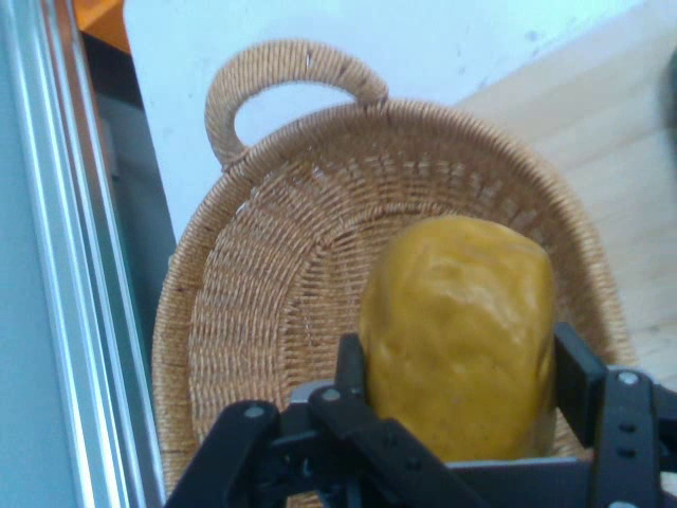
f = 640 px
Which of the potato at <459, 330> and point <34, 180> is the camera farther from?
point <34, 180>
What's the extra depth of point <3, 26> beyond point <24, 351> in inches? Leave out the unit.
3.1
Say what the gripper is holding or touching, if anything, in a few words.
a yellow-brown, potato-like object
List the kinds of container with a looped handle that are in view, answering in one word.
Basket
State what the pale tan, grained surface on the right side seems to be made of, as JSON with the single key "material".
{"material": "wood"}
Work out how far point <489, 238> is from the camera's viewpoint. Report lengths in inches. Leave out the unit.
6.7
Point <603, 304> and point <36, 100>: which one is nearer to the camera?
point <603, 304>
